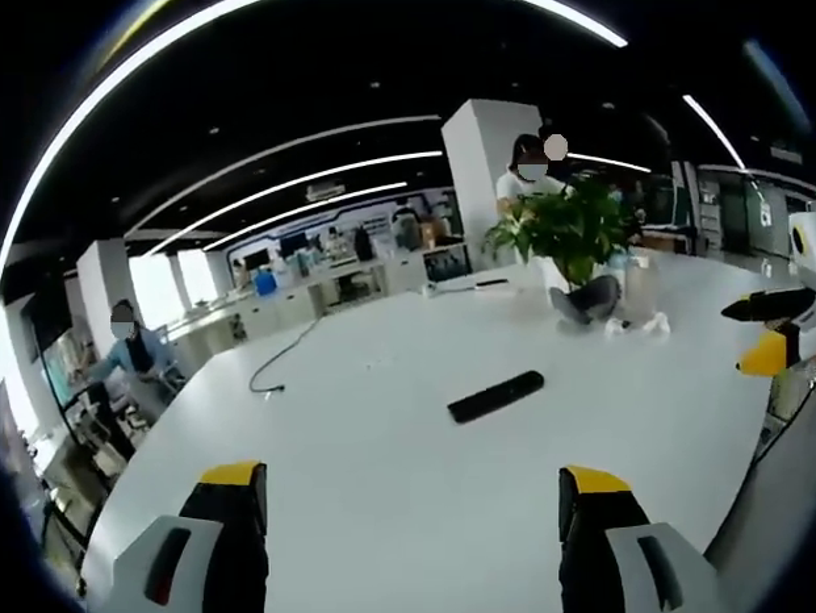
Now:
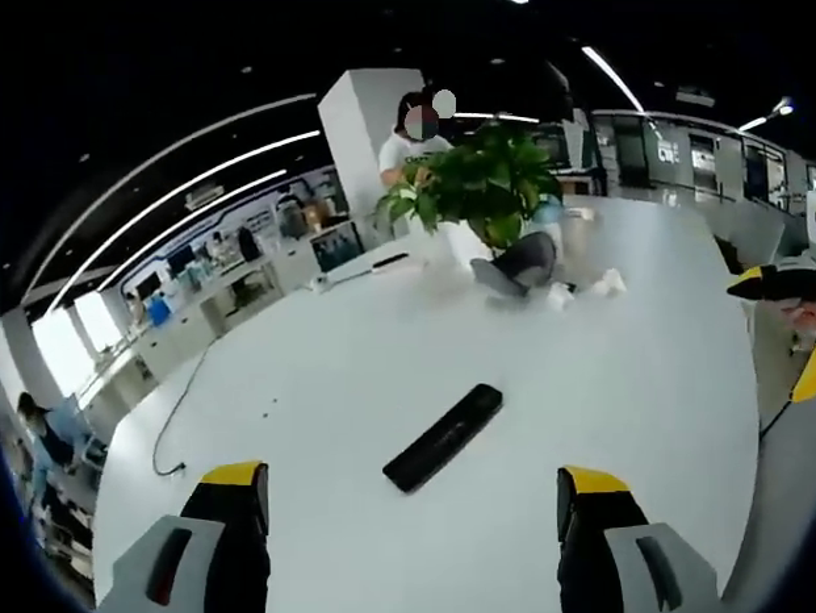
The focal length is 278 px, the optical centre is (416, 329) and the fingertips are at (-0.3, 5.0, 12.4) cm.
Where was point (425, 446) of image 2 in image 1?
[482, 397]
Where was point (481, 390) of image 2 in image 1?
[531, 374]
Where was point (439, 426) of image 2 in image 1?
[496, 388]
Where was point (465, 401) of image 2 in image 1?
[518, 378]
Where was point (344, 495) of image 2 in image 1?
[413, 418]
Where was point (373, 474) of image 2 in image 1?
[439, 409]
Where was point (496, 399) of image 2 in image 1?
[539, 382]
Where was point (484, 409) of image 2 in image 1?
[529, 385]
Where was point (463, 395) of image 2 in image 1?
[518, 374]
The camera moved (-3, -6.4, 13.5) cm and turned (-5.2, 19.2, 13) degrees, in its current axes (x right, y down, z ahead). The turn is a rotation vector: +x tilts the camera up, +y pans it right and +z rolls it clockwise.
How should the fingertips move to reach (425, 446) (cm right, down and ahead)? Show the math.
Match in image 1: (482, 397)
Lens distortion: small
Without the rotation = (482, 397) rotated by (5.2, -19.2, -13) degrees = (398, 364)
Shift in y = 364 − 446 = -82 px
Pixels from centre = 364 − 329 = 35 px
Depth = (focal length × move down − pixels from centre × move ahead) / shift = (278 × (-6.4) − 35 × 13.5) / (-82) = (-1779.2 − 472.5) / (-82) = -2251.7 / (-82) = 27.5 cm
Right of the camera ≈ 0.9 cm
Down from the camera ≈ 12.3 cm
From the fingertips = (right, down, depth) − fingertips = (0.9, 12.3, 27.5) − (-0.3, 5.0, 12.4) = (1.2, 7.3, 15.1) cm
Would the fingertips close on that exact spot? no
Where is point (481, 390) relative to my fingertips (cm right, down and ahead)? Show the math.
Match in image 1: (531, 374)
Lens distortion: small
Without the rotation = (531, 374) rotated by (5.2, -19.2, -13) degrees = (436, 331)
Shift in y = 331 − 390 = -59 px
Pixels from centre = 331 − 329 = 2 px
Depth = (focal length × move down − pixels from centre × move ahead) / shift = (278 × (-6.4) − 2 × 13.5) / (-59) = (-1779.2 − 27) / (-59) = -1806.2 / (-59) = 30.6 cm
Right of the camera ≈ 7.4 cm
Down from the camera ≈ 7.0 cm
From the fingertips = (right, down, depth) − fingertips = (7.4, 7.0, 30.6) − (-0.3, 5.0, 12.4) = (7.7, 2.0, 18.2) cm
Would the fingertips close on that exact spot? no
